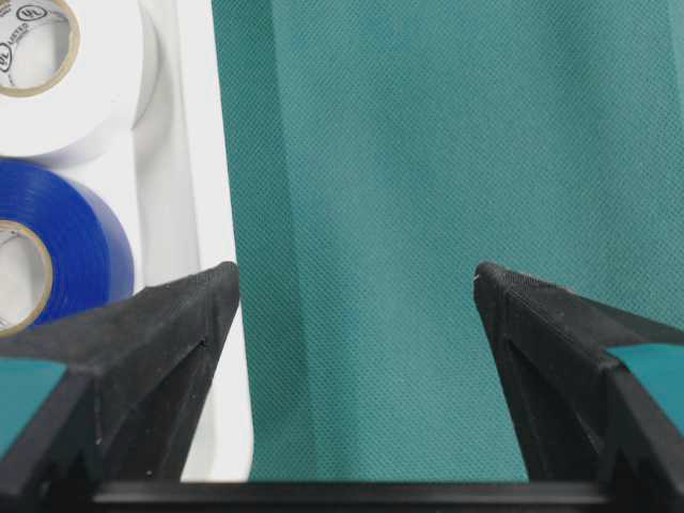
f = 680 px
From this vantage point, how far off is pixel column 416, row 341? Approx. 0.22 m.
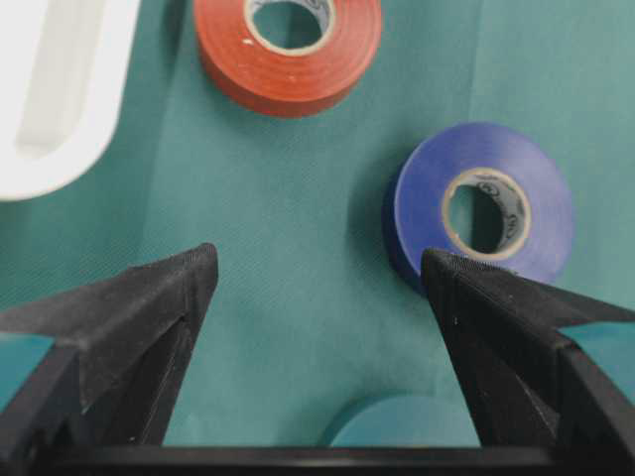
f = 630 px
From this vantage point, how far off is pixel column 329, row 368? Approx. 0.24 m.
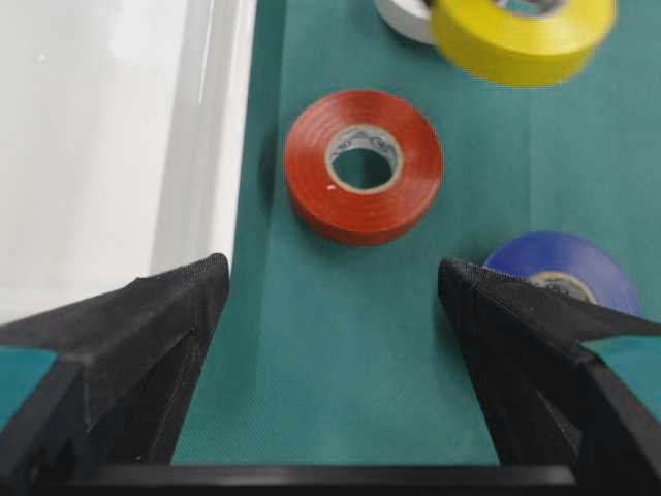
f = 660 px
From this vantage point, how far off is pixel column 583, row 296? Approx. 0.29 m.
